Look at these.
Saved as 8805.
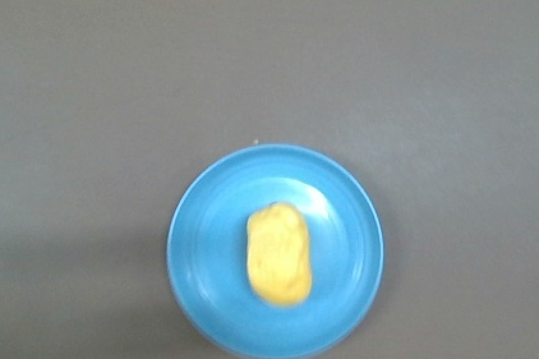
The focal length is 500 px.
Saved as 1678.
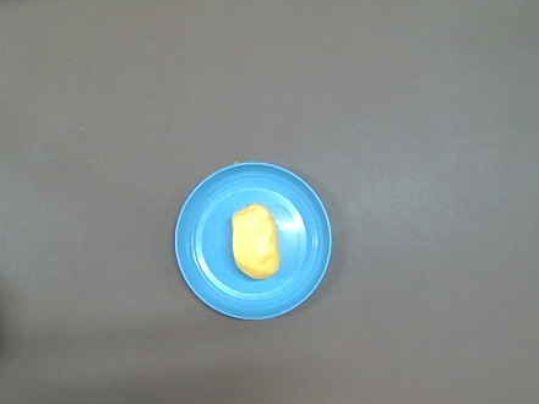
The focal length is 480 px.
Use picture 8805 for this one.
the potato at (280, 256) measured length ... 9.3cm
